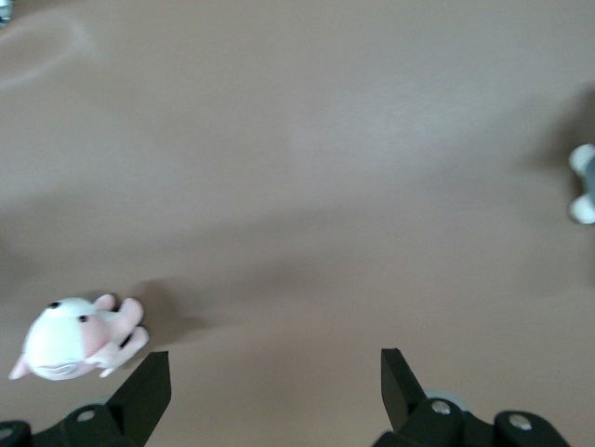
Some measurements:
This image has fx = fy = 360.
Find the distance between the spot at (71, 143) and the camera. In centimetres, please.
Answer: 61.0
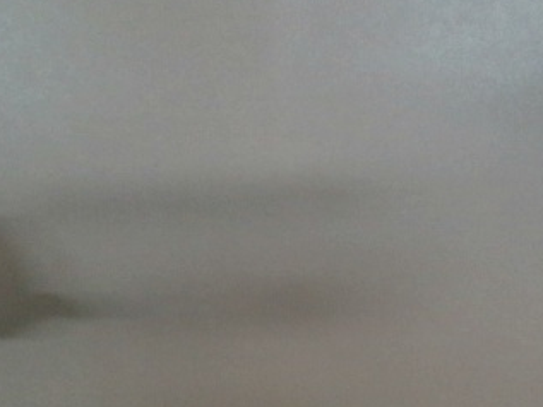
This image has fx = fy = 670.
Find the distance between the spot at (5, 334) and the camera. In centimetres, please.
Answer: 68.4
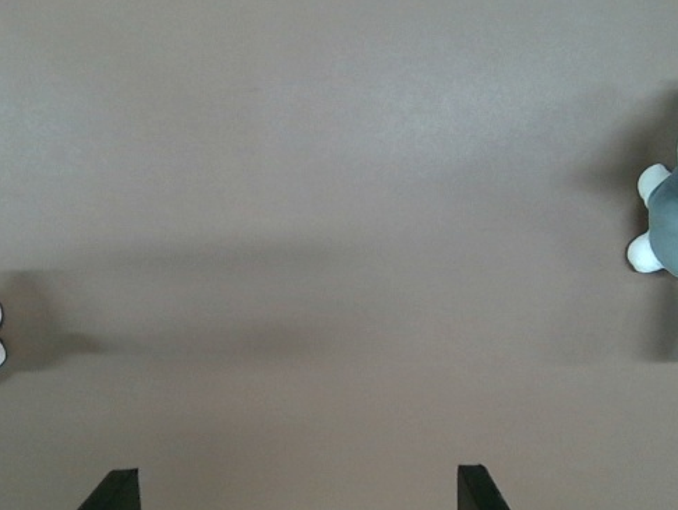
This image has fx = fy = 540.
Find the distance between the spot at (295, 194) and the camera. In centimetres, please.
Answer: 58.8
